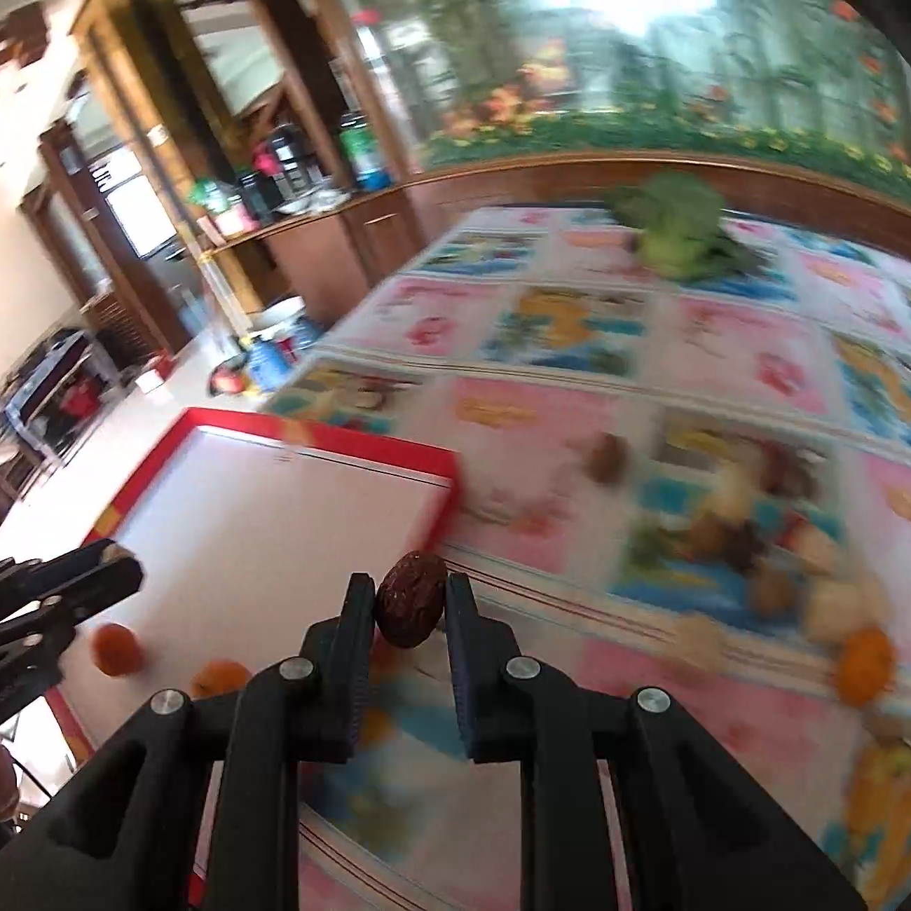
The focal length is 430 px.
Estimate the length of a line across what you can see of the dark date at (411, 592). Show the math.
Real size ≈ 2.8 cm
Opposite edges: (402, 649), (418, 551)
Size in the image = √((418 - 402)² + (649 - 551)²) = 99 px
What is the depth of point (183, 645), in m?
0.211
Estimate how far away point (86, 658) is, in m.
0.224
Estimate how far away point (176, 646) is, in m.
0.212
